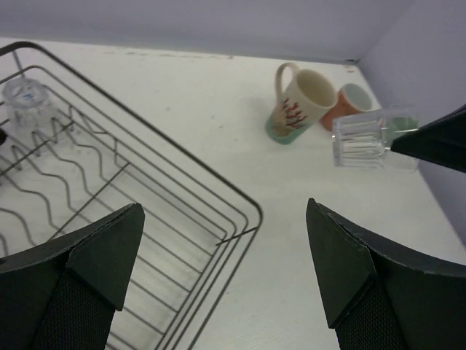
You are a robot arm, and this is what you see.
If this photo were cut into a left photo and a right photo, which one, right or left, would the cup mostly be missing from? left
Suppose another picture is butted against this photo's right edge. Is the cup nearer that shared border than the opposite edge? yes
